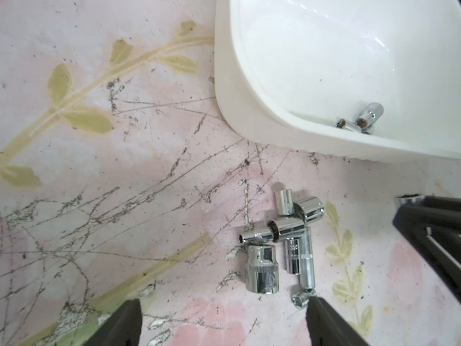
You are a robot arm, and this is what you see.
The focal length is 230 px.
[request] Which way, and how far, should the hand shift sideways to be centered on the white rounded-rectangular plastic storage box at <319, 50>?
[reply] 3.7 in right to line up with the white rounded-rectangular plastic storage box at <319, 50>.
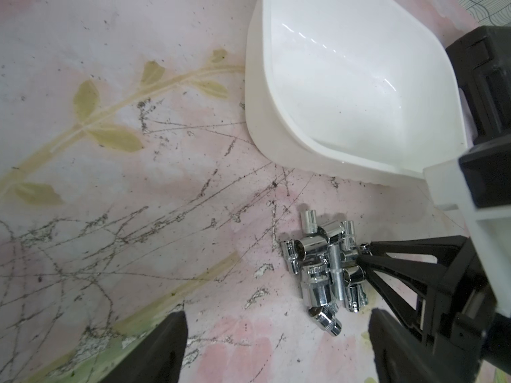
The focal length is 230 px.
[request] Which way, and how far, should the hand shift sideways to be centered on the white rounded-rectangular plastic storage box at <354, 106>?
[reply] 3.4 in right to line up with the white rounded-rectangular plastic storage box at <354, 106>.
